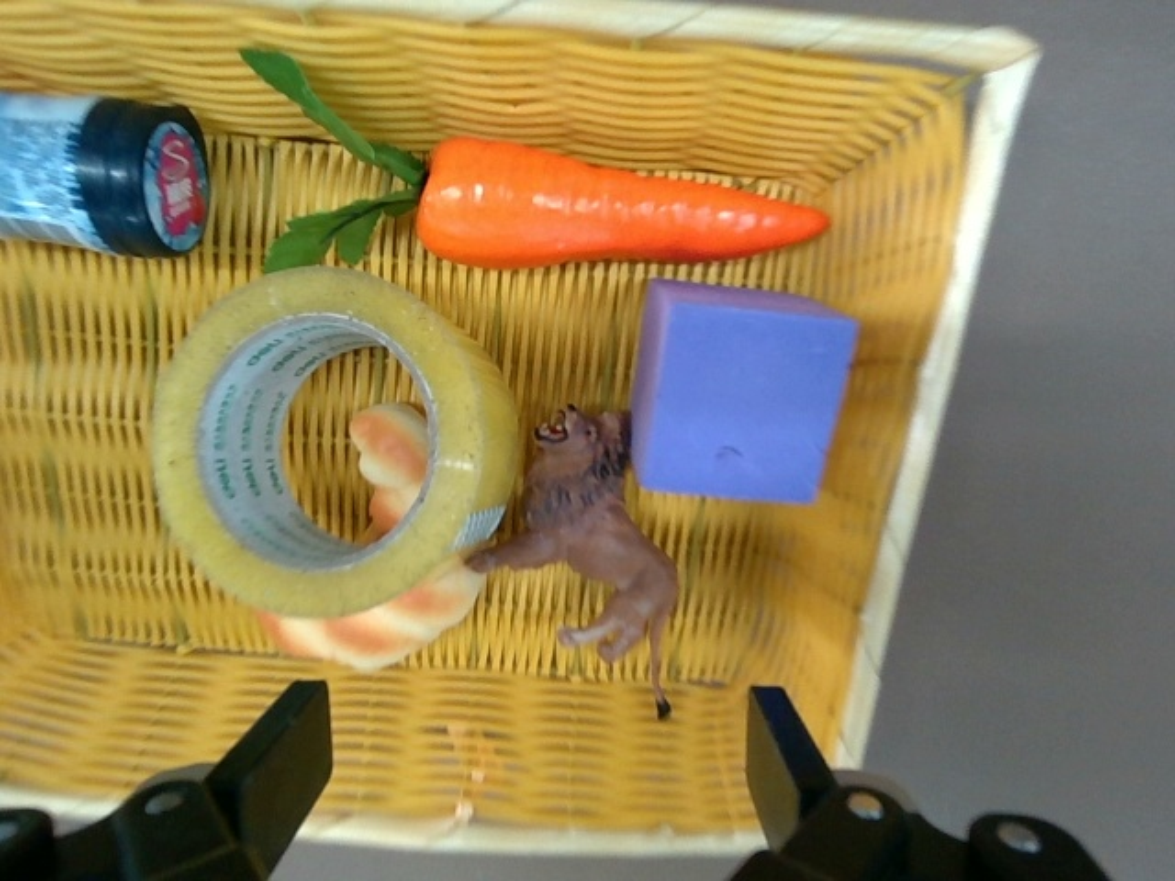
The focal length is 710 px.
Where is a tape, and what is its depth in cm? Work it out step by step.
Position in the image: (230, 384)
Edge pixels: (233, 295), (419, 581)
Size in the image = sqrt((419 - 233)^2 + (581 - 295)^2) = 341 px
Actual size ≈ 11.0 cm
Depth = focal length * actual size / size in the image = 710 * 11.0 / 341 = 22.9 cm
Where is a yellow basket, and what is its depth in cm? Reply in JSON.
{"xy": [500, 738], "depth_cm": 30.3}
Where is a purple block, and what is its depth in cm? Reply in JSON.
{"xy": [740, 366], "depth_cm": 22.2}
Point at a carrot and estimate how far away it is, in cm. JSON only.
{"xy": [503, 206], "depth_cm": 23.0}
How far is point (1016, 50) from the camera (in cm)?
19.6
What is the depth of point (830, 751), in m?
0.268
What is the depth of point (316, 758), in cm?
14.3
